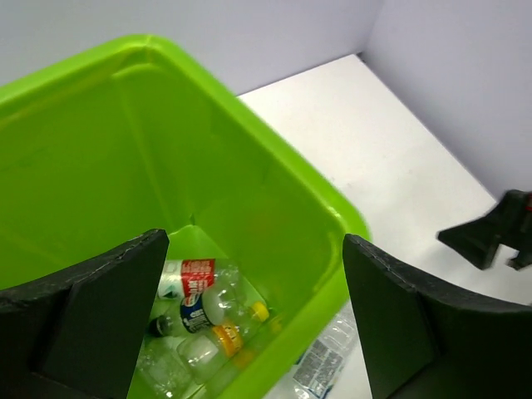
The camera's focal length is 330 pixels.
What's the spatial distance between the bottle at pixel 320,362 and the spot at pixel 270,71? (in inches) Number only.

24.7

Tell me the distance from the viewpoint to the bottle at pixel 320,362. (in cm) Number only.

47.7

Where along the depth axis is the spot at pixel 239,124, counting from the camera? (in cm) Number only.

26.8

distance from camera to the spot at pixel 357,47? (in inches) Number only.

34.7

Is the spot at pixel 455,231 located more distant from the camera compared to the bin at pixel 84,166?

Yes.

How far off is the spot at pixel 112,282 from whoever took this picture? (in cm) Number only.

10.0

